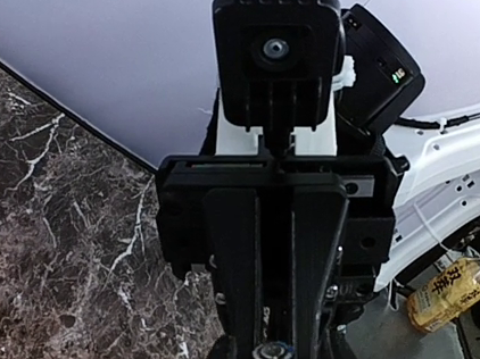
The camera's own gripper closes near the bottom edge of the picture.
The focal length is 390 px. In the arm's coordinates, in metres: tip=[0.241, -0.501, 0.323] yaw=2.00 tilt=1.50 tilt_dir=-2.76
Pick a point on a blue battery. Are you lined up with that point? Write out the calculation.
Blue battery: pixel (272, 357)
Spot straight below the gripper: (280, 350)
Error right in the image ≈ -0.005 m
Error up in the image ≈ -0.006 m
Image right, in the arm's axes = (cos(yaw), sin(yaw)) = (cos(2.00), sin(2.00)) = (-0.416, 0.909)
Image up, in the arm's axes = (-sin(yaw), cos(yaw)) = (-0.909, -0.416)
Move = error right * image right + error up * image up = -0.005 * (-0.416, 0.909) + (-0.006) * (-0.909, -0.416) = (0.008, -0.002) m
Goal = tip + move = (0.241, -0.501) + (0.008, -0.002) = (0.249, -0.503) m
Length of the move = sqrt(0.008^2 + (-0.002)^2) = 0.008 m
Lined up (within 0.02 m)? 0.008 < 0.02, so yes
